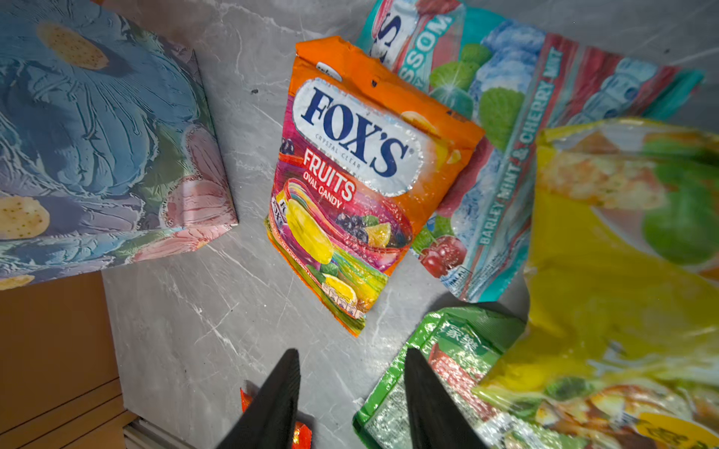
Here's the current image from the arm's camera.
Question: What's the camera's distance to the yellow pouch at x=622, y=253?
[1] 2 inches
[2] 3 inches
Answer: [2]

Question: Which is the closer of the two, the teal packet at x=506, y=135 or the surface at x=232, y=375?
[1] the surface at x=232, y=375
[2] the teal packet at x=506, y=135
Answer: [2]

Question: Work out which of the surface at x=611, y=385 and the surface at x=583, y=23 is closer to the camera.
[1] the surface at x=583, y=23
[2] the surface at x=611, y=385
Answer: [2]

Question: Quick sanity check: the surface at x=124, y=177 more than 5 inches out from the camera?
[1] No
[2] Yes
Answer: [2]

